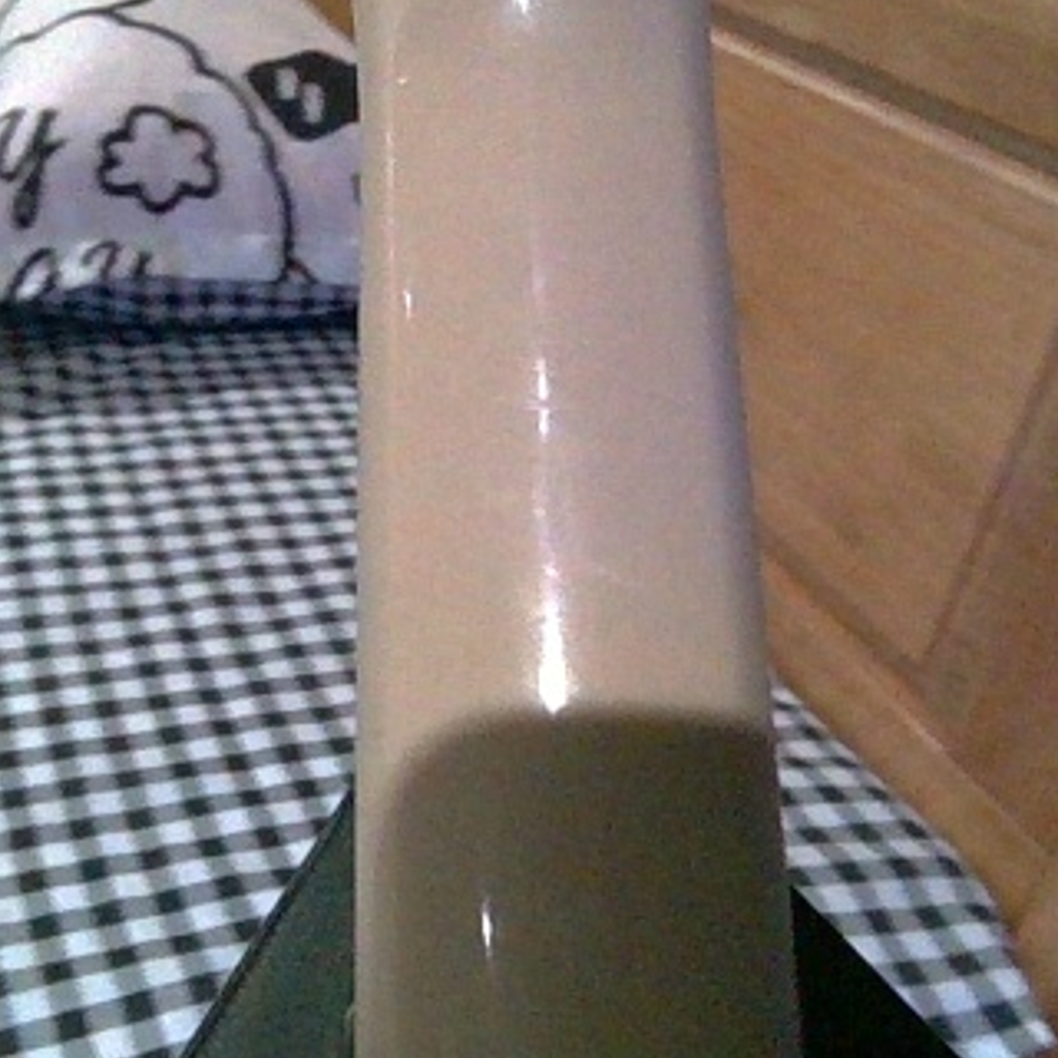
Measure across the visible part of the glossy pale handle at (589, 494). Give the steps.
Physical span ≈ 2.3 cm
Endpoints: (364, 503), (747, 489)
Span in the image = √((747 − 364)² + (503 − 489)²) = 383 px
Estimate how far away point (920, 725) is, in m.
0.529
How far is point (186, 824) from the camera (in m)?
0.464
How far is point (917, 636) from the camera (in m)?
0.527
